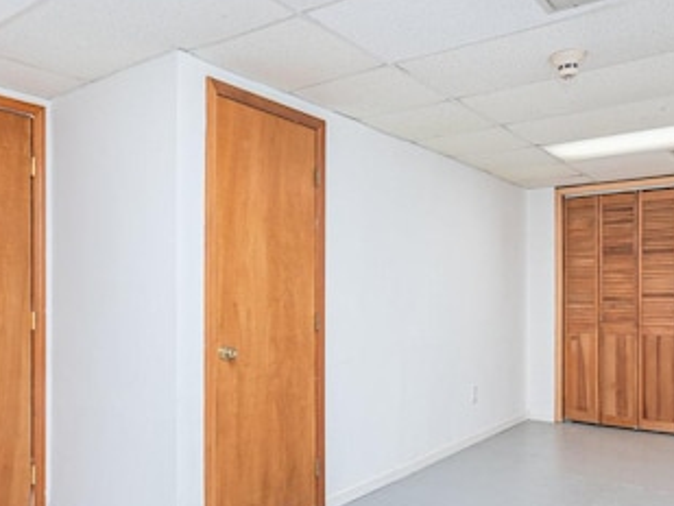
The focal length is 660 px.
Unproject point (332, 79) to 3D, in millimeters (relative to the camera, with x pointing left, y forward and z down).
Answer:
(29, 3360, -865)

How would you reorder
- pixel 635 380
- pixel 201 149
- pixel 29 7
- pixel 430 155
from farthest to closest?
1. pixel 635 380
2. pixel 430 155
3. pixel 201 149
4. pixel 29 7

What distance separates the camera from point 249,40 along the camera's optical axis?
112 inches

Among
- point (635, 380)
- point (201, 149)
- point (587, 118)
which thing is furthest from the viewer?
point (635, 380)

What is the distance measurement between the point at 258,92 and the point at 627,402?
463 centimetres

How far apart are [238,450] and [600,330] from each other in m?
4.28

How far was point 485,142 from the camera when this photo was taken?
4.73 meters

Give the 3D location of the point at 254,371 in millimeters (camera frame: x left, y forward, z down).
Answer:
(427, 3302, 611)

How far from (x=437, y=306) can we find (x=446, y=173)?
1042 mm

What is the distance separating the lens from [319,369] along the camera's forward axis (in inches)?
146

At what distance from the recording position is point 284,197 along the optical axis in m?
3.54

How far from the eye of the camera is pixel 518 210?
650cm

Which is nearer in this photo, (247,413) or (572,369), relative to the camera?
(247,413)

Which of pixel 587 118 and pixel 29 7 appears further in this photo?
pixel 587 118

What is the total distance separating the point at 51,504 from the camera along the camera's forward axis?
11.3 feet

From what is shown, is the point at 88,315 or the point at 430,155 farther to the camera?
the point at 430,155

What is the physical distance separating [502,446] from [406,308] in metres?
1.69

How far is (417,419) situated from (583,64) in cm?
262

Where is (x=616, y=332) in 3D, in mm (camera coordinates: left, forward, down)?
(-2574, 6195, 752)

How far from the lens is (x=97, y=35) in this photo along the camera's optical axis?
9.07ft

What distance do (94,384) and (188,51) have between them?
1711mm

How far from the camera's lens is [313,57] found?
3.05 m

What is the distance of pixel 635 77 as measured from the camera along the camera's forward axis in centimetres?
335
